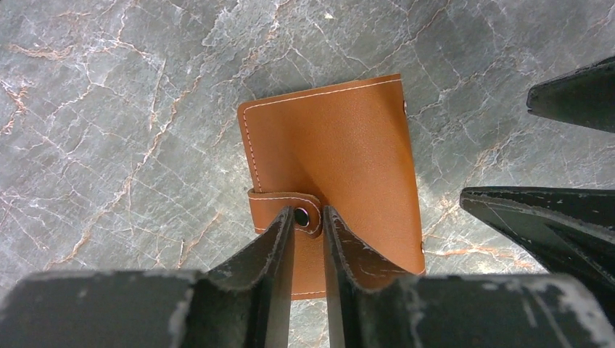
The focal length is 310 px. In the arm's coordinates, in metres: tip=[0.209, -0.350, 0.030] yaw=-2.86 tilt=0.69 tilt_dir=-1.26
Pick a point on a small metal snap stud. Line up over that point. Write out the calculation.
Small metal snap stud: pixel (302, 217)
Going straight down, the gripper lands at: (308, 214)
Error right in the picture ≈ -0.002 m
Error up in the picture ≈ -0.001 m
Picture right, in the arm's axes = (cos(yaw), sin(yaw)) = (cos(-2.86), sin(-2.86)) = (-0.961, -0.278)
Picture up, in the arm's axes = (-sin(yaw), cos(yaw)) = (0.278, -0.961)
Move = error right * picture right + error up * picture up = -0.002 * (-0.961, -0.278) + (-0.001) * (0.278, -0.961) = (0.002, 0.002) m
New position = tip + move = (0.209, -0.350) + (0.002, 0.002) = (0.211, -0.348) m
Length of the move = sqrt(0.002^2 + 0.002^2) = 0.003 m
Lined up already (within 0.02 m)? 0.003 < 0.02, so yes
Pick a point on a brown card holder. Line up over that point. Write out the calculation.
Brown card holder: pixel (325, 135)
Going straight down, the gripper lands at: (308, 214)
Error right in the picture ≈ 0.009 m
Error up in the picture ≈ 0.037 m
Picture right, in the arm's axes = (cos(yaw), sin(yaw)) = (cos(-2.86), sin(-2.86)) = (-0.961, -0.278)
Picture up, in the arm's axes = (-sin(yaw), cos(yaw)) = (0.278, -0.961)
Move = error right * picture right + error up * picture up = 0.009 * (-0.961, -0.278) + 0.037 * (0.278, -0.961) = (0.002, -0.038) m
New position = tip + move = (0.209, -0.350) + (0.002, -0.038) = (0.211, -0.388) m
Length of the move = sqrt(0.002^2 + (-0.038)^2) = 0.038 m
Lined up already (within 0.02 m)? 0.038 >= 0.02, so no
